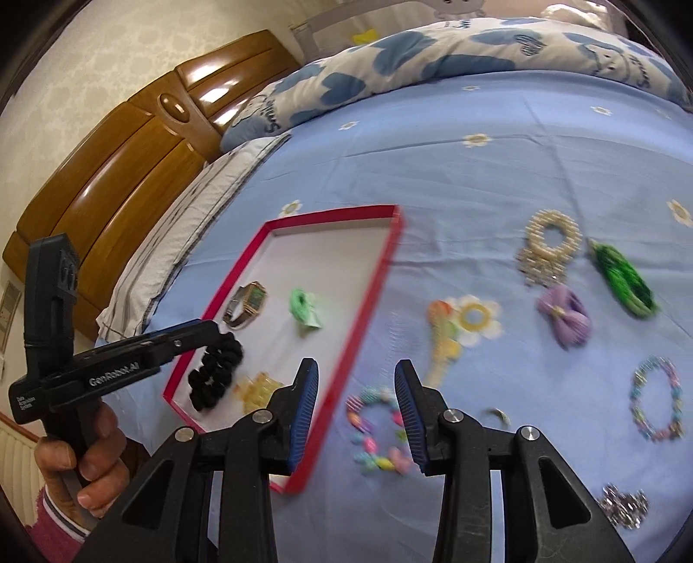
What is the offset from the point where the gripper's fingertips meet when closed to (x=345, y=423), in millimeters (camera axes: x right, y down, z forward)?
(-6, 57, 54)

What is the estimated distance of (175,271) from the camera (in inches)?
19.71

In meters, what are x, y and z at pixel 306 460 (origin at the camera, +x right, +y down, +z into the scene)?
(-0.032, 0.114, 0.161)

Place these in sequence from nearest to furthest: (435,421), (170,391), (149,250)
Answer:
(435,421)
(170,391)
(149,250)

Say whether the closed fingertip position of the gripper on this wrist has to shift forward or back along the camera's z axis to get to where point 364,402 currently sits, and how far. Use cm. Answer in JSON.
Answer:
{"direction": "forward", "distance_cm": 5.7}

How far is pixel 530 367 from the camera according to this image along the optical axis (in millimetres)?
151

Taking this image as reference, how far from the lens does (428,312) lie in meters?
0.21

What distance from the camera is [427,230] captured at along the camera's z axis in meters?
0.27

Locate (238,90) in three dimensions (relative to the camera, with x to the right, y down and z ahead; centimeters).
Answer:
(-55.5, -101.1, 91.9)

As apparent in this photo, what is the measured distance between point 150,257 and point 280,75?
131.7cm

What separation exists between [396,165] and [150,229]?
0.87m

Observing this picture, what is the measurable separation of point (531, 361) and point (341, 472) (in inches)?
6.11

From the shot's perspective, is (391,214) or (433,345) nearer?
(433,345)

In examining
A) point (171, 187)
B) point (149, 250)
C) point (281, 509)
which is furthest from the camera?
point (171, 187)

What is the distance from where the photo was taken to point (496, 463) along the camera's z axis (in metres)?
0.06

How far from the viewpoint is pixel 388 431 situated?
16.8 centimetres

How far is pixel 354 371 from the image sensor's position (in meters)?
0.21

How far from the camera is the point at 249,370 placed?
25.4cm

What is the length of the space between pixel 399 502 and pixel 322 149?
0.61 meters

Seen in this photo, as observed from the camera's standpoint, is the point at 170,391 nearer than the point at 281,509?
No

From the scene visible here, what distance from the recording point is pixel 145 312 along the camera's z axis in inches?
17.06

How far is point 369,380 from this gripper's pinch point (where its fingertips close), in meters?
0.08

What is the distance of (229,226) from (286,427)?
52.3 centimetres

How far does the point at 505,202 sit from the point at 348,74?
2.289 ft

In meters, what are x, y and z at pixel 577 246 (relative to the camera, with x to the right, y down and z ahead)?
(0.200, -0.046, 0.171)

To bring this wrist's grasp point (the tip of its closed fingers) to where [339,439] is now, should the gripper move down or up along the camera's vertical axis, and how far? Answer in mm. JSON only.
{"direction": "down", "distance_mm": 68}

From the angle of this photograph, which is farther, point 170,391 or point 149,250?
point 149,250
